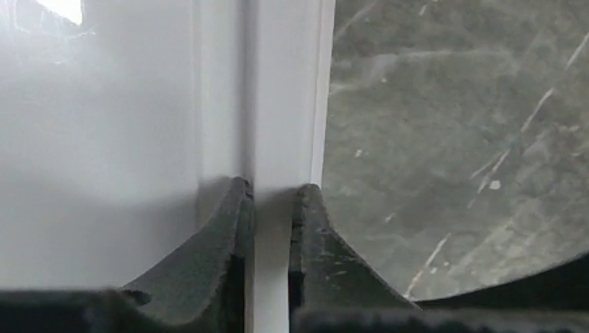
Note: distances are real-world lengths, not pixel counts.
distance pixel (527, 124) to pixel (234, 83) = 0.23 meters
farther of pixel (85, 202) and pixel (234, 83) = pixel (85, 202)
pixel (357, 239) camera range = 0.29 meters
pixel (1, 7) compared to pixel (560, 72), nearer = pixel (1, 7)
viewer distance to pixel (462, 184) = 0.31 meters
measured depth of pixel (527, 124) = 0.32 meters
